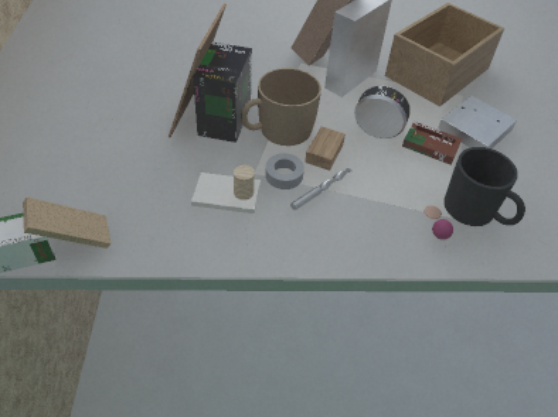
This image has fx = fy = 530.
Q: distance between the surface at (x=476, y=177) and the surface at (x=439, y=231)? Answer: 12 cm.
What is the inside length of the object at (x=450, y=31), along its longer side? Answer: 17 cm.
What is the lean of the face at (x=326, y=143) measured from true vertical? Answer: 90 deg.
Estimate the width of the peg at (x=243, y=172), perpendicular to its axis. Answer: 3 cm.
